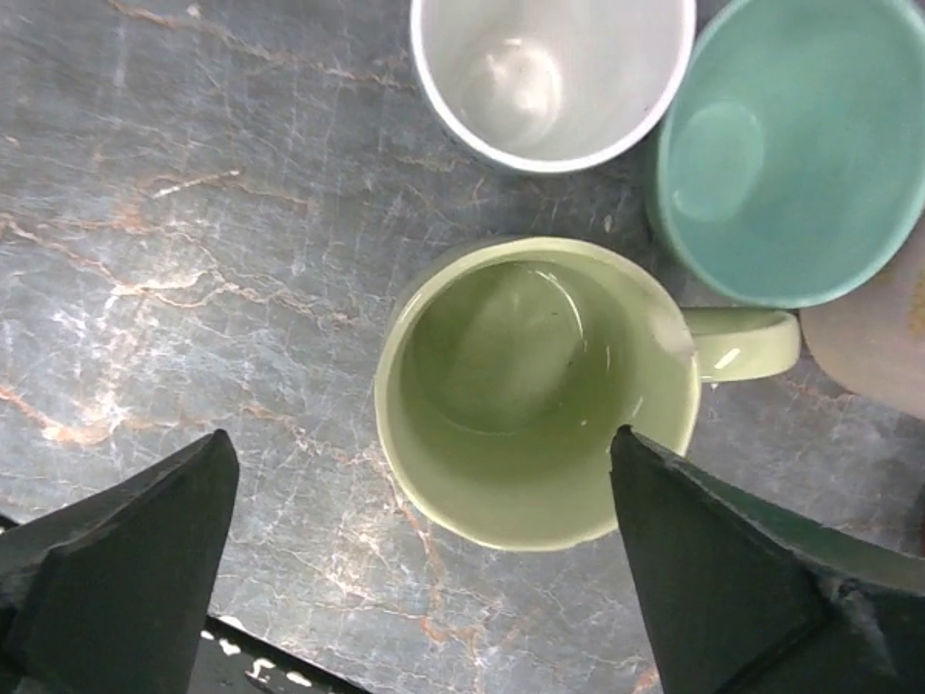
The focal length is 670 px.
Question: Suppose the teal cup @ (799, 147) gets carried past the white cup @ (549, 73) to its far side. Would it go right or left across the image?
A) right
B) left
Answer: B

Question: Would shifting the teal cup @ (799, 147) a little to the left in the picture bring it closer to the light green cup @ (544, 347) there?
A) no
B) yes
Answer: B

